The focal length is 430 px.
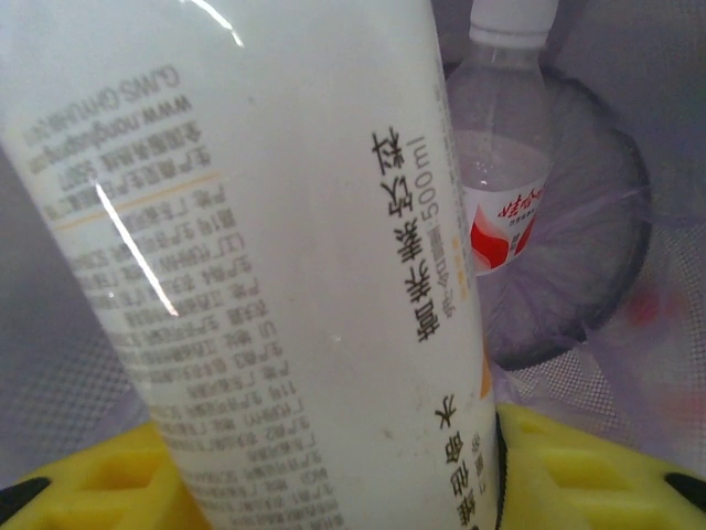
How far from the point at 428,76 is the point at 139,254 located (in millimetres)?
42

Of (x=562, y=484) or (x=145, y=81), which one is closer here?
(x=145, y=81)

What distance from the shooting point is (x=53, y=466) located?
66 millimetres

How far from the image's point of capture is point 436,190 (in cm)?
5.7

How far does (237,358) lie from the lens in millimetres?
50

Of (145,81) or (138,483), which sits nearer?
(145,81)

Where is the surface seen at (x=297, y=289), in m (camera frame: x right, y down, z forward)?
(-0.006, 0.003, 0.050)

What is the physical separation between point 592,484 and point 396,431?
0.034 m

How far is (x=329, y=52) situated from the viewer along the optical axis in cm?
4.7

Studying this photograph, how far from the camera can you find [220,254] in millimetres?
48

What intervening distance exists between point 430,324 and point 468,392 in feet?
0.045

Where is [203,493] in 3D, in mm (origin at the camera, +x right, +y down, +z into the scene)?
(-20, 31, 59)

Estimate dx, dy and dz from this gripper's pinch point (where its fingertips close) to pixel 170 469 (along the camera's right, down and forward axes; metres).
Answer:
(-0.029, -0.003, -0.026)

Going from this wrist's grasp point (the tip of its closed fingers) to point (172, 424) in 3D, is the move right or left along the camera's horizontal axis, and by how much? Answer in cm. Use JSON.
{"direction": "left", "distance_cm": 2.4}

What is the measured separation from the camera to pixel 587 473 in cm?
6.6

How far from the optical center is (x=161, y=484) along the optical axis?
6.2 cm

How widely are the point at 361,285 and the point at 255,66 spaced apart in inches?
1.05

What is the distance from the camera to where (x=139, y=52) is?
4.4cm

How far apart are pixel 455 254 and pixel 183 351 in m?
0.037

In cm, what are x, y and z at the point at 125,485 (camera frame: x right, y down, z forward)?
(-3.5, 3.4, 6.7)

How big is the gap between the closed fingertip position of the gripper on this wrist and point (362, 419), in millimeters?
42

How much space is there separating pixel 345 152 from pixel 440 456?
0.042 m

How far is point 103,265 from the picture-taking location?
5.1 cm
